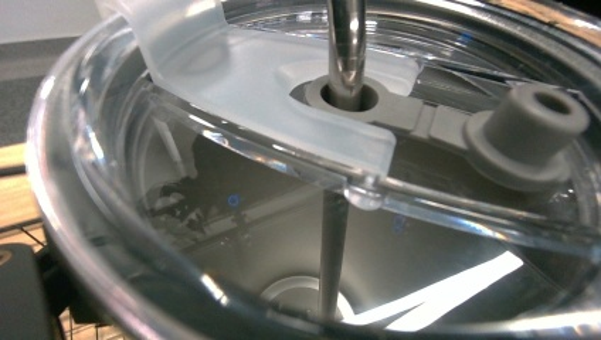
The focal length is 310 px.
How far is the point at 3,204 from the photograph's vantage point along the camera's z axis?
0.219 meters

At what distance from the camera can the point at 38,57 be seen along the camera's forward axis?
4.063 ft

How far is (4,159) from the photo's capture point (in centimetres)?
24.2

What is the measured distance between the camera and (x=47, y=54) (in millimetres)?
1255

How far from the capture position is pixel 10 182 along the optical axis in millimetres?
232
